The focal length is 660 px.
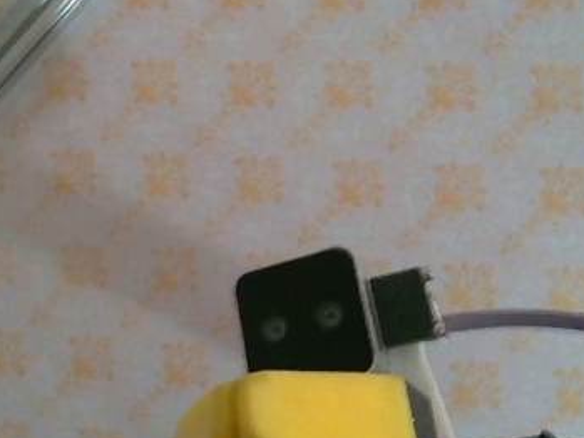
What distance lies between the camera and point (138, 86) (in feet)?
2.148

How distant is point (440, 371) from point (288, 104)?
0.972 ft

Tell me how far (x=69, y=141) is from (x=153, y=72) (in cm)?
10.8

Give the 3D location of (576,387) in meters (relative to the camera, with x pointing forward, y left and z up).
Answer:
(0.636, -0.266, -0.159)

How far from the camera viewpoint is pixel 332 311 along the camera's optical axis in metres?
0.205

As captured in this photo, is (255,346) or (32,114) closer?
(255,346)

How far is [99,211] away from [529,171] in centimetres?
41.5

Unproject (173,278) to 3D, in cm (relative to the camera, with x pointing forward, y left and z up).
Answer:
(64.4, 11.8, -5.9)

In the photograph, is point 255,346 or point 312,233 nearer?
point 255,346

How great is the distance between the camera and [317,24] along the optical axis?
65.7 centimetres

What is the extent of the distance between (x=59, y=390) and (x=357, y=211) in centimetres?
34.8

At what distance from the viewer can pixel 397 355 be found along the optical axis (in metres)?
0.202

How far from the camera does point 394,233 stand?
2.118 ft

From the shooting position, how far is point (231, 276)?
644 millimetres

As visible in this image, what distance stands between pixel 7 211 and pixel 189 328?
0.222 meters

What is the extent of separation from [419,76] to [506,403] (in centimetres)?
32.2

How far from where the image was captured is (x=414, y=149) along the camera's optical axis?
0.650 m

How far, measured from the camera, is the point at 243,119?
2.142ft

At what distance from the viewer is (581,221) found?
0.643 m

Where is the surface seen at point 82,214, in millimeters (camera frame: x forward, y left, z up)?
(647, 210, 5)
